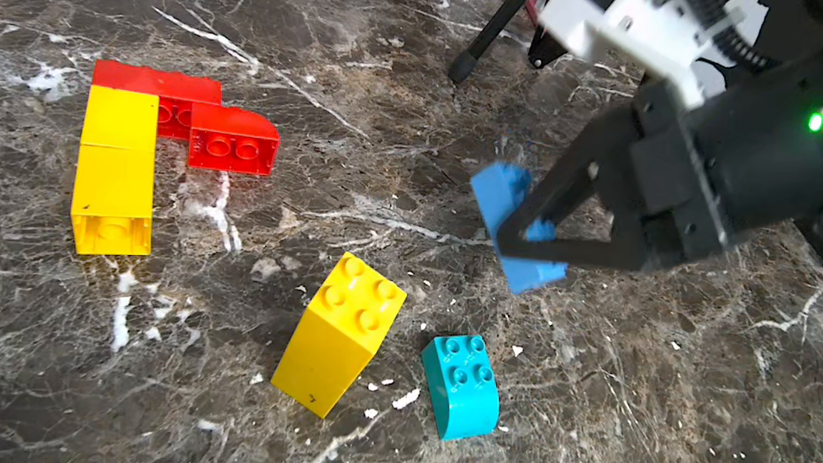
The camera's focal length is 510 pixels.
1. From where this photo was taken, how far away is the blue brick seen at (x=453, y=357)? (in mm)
275 mm
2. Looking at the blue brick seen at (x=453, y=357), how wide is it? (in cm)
3.4 cm
